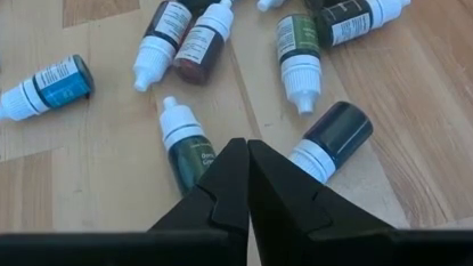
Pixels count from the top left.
**Question:** If the picture were rotated 90 degrees to the left, would the dark vial at pixel 342,128 sit below or above the small vial at pixel 62,82?
[a] above
[b] below
**Answer:** a

**Question:** Would it be a mistake to describe the dark vial at pixel 342,128 as being to the right of the small vial at pixel 62,82 in this photo?
[a] yes
[b] no
**Answer:** b

**Question:** Which of the dark vial at pixel 342,128 or the small vial at pixel 62,82 survives longer if the picture is cropped upward from its bottom?
[a] the small vial
[b] the dark vial
**Answer:** a

**Question:** Using screen coordinates where y increases downward, is the dy needed to move a cursor from the small vial at pixel 62,82 to the dark vial at pixel 342,128 negative or positive?
[a] positive
[b] negative
**Answer:** a

